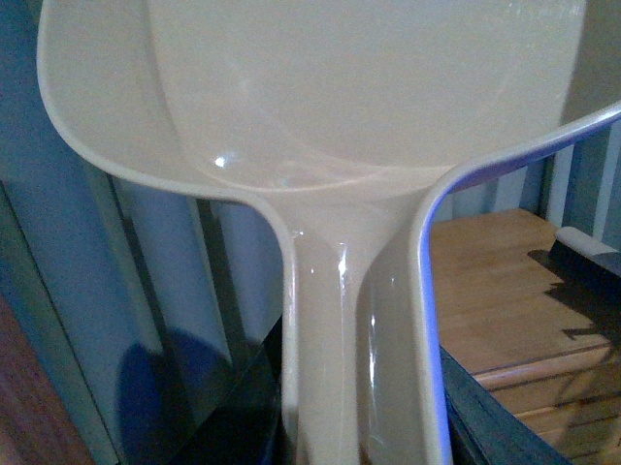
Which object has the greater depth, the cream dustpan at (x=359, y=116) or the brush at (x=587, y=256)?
the brush
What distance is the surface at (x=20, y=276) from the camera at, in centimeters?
about 60.2 cm
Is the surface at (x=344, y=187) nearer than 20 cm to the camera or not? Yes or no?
yes
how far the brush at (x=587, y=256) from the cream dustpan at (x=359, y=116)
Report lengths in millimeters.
about 558 mm
